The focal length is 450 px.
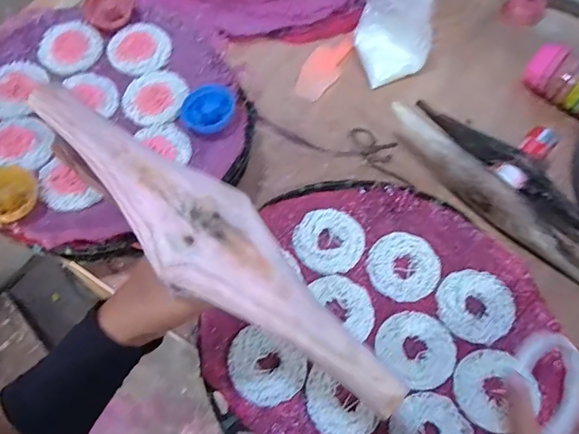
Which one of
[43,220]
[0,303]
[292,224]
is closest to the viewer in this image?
[43,220]

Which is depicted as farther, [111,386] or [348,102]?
[348,102]

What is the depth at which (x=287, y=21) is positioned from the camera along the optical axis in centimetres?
69.0

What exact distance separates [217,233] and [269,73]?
1.449 feet

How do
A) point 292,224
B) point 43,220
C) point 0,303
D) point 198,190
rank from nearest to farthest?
point 198,190, point 43,220, point 292,224, point 0,303

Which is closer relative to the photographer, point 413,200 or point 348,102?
point 413,200

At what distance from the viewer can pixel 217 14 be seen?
2.170ft

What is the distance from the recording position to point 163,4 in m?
0.62

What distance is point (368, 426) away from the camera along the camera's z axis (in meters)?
0.45

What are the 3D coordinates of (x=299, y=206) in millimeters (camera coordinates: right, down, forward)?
(12, -13, 546)

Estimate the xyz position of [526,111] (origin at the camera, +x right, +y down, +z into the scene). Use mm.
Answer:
(334, -149, 646)

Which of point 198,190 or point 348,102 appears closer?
point 198,190

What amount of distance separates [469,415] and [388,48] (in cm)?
48.0

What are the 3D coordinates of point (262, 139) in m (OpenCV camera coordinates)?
(-0.036, -0.105, 0.604)

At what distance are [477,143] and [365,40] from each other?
22.8 cm

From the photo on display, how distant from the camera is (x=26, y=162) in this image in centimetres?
49.0

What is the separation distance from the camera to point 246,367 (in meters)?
0.46

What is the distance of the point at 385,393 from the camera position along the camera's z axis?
0.797ft

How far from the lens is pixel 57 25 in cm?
58.1

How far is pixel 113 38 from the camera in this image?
576 mm

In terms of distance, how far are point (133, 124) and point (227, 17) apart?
0.834ft

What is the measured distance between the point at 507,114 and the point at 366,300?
1.164 ft

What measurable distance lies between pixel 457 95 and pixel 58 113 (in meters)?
0.55
